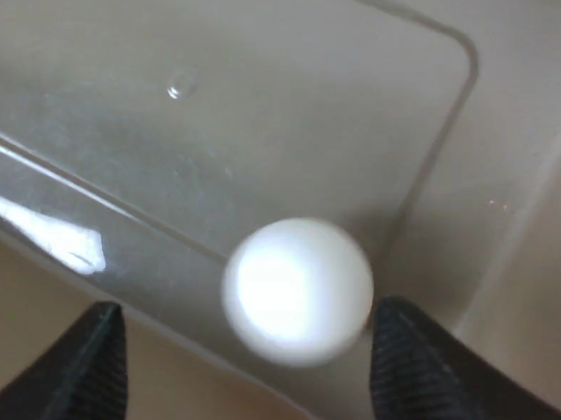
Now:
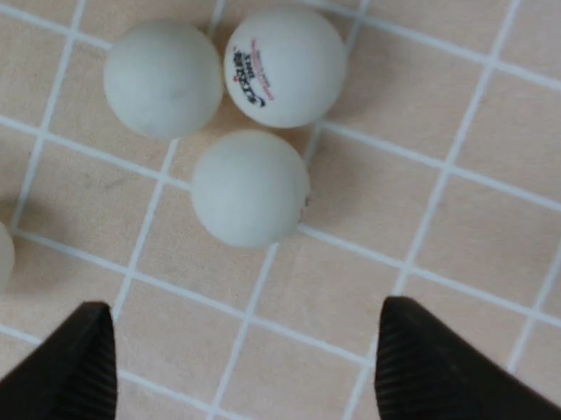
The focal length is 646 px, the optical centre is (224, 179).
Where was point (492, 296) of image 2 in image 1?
out of view
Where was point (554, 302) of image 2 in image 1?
out of view
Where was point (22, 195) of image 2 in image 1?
out of view
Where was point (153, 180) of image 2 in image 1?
out of view
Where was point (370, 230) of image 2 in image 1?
out of view
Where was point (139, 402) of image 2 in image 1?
out of view
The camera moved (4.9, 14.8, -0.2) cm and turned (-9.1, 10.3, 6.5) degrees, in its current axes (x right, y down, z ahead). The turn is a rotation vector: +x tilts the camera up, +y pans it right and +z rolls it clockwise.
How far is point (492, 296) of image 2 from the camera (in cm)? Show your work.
In image 1: out of view, so can't triangulate
Estimated depth ~ 23.7 cm
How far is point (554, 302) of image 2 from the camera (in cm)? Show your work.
In image 1: out of view, so can't triangulate
Estimated depth ~ 23.5 cm
